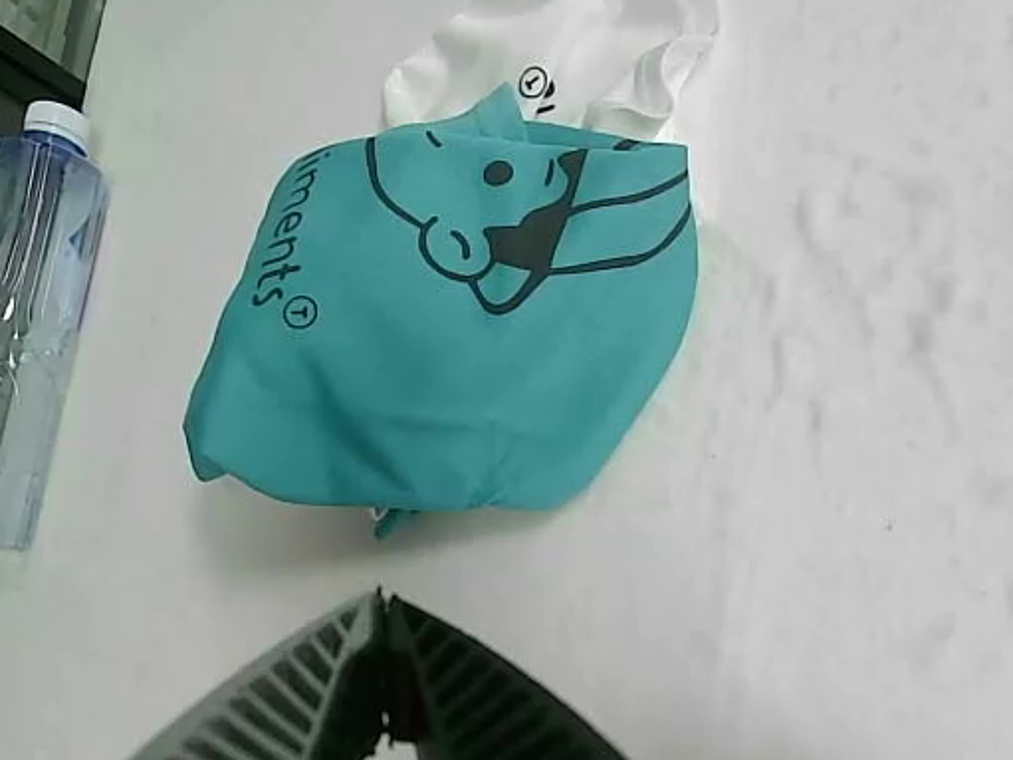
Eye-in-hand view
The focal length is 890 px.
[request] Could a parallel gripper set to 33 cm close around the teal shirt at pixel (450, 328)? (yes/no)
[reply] Yes.
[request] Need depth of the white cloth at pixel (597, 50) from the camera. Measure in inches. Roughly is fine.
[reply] 13 in.
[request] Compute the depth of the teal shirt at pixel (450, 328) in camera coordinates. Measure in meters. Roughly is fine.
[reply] 0.30 m.
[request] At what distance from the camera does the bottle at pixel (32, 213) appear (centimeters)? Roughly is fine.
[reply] 47 cm.
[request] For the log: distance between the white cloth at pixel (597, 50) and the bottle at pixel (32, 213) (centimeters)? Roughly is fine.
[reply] 31 cm.
